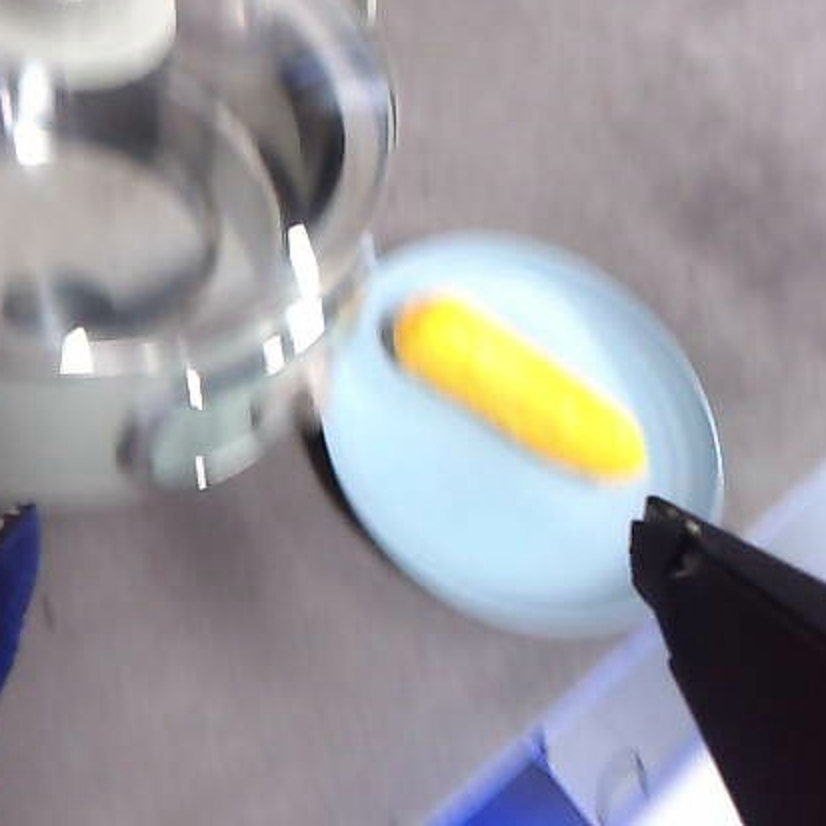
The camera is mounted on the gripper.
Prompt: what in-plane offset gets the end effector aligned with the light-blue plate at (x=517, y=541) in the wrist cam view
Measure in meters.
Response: Right 0.081 m, down 0.155 m.

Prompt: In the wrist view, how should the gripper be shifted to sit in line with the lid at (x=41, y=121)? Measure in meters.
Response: Left 0.130 m, up 0.025 m.

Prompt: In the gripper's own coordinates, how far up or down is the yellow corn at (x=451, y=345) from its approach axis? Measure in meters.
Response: Down 0.075 m.

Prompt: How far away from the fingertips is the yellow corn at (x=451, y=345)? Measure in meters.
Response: Approx. 0.296 m.

